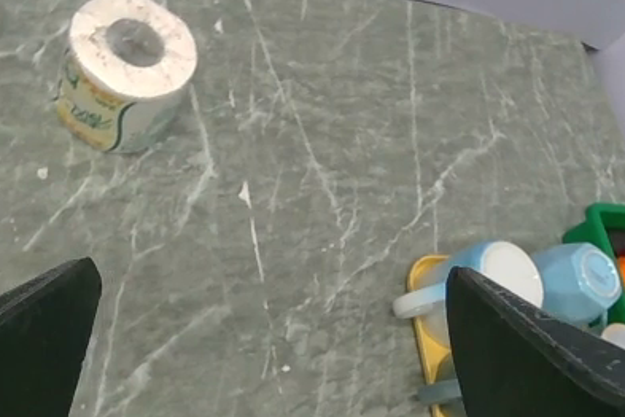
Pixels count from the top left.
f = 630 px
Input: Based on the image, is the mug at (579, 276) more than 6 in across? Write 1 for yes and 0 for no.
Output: 0
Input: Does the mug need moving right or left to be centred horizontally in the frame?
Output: left
